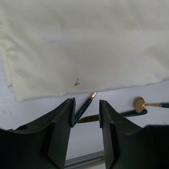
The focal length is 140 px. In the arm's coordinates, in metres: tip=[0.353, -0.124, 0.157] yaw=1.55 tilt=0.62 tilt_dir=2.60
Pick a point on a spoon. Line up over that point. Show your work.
Spoon: at (156, 104)
Where the gripper would land: (64, 72)
Error right in the image ≈ 0.252 m
Error up in the image ≈ -0.114 m
Image right, in the arm's axes = (cos(yaw), sin(yaw)) = (cos(1.55), sin(1.55)) = (0.021, 1.000)
Image up, in the arm's axes = (-sin(yaw), cos(yaw)) = (-1.000, 0.021)
Move = error right × image right + error up × image up = 0.252 × (0.021, 1.000) + (-0.114) × (-1.000, 0.021) = (0.119, 0.250) m
New position = tip + move = (0.353, -0.124) + (0.119, 0.250) = (0.472, 0.126) m
Distance to move = √(0.119² + 0.250²) = 0.277 m
Already lined up (within 0.02 m)? 0.277 ≥ 0.02, so no
